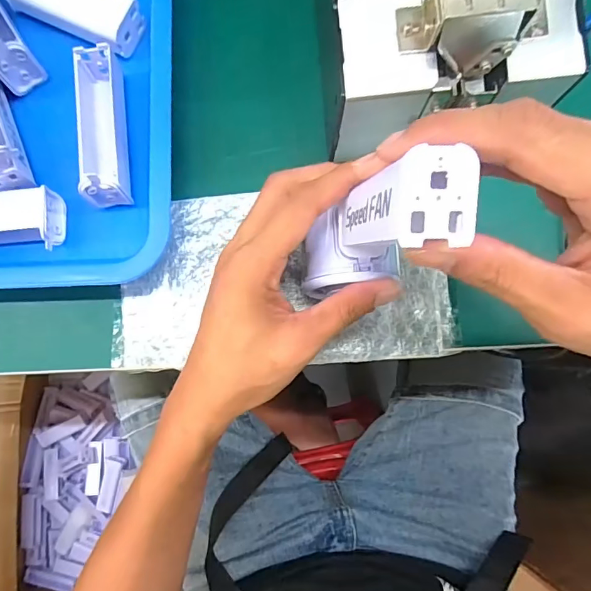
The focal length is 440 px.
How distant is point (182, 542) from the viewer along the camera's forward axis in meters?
0.293

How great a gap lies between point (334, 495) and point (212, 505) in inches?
5.21

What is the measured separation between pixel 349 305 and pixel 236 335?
6.4 cm

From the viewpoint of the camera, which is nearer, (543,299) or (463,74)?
(543,299)

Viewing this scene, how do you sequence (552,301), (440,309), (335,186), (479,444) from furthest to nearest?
1. (479,444)
2. (440,309)
3. (335,186)
4. (552,301)

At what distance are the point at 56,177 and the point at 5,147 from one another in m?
0.046

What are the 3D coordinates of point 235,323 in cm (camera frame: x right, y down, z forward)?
(-3.2, 1.5, 23.3)

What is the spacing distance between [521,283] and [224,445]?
36.3 cm

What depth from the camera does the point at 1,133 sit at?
11.38 inches

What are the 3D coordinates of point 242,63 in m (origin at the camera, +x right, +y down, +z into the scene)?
(-0.043, -0.178, 0.356)

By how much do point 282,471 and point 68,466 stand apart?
0.574 meters

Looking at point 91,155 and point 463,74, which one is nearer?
point 463,74

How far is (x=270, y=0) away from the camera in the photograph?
1.172 ft

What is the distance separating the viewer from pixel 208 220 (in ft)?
1.031

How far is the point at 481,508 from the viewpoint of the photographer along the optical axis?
461 mm

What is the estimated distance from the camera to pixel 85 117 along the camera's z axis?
31.2cm

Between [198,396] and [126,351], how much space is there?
0.084 m

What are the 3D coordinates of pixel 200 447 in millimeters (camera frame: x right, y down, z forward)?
(-55, 87, 243)

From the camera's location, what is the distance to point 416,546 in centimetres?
42.4

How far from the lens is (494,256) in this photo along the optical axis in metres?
0.177

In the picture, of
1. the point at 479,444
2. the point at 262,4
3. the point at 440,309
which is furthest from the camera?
the point at 479,444

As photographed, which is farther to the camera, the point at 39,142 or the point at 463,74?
the point at 39,142

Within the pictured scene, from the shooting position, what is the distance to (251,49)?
1.171 ft
